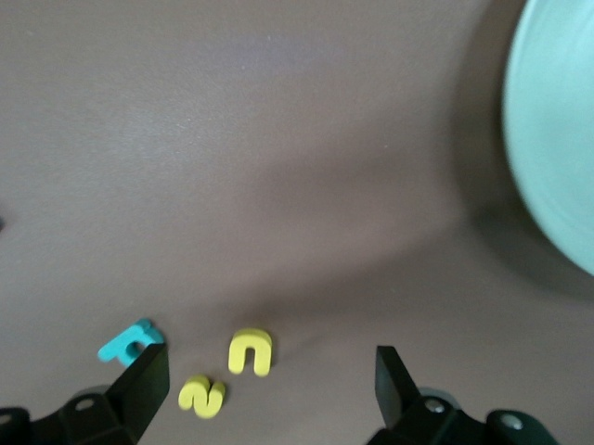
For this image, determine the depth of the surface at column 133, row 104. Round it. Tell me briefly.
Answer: The depth of the surface at column 133, row 104 is 7 inches.
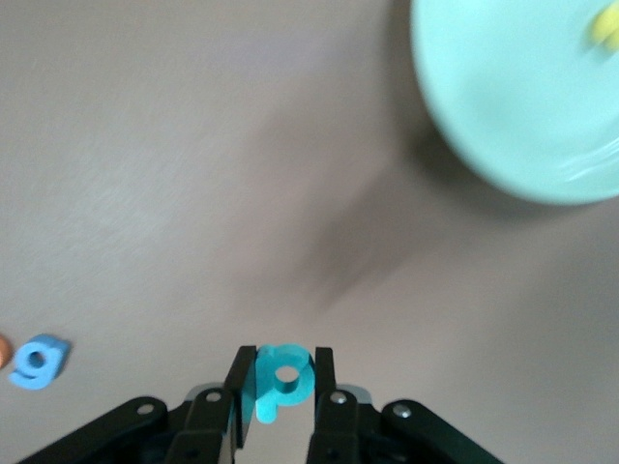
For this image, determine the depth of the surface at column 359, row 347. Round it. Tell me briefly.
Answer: The depth of the surface at column 359, row 347 is 10 inches.
